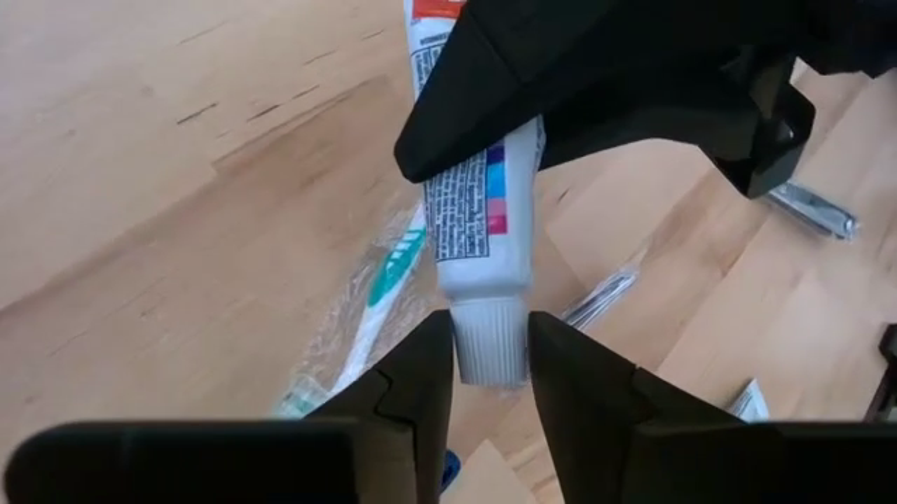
Along its own axes, the gripper should go toward the tube @ column 478, row 195 by 0.4 centimeters to the left and 3.4 centimeters up.
The range from the camera to the tube @ column 478, row 195 is 10.0 centimeters.
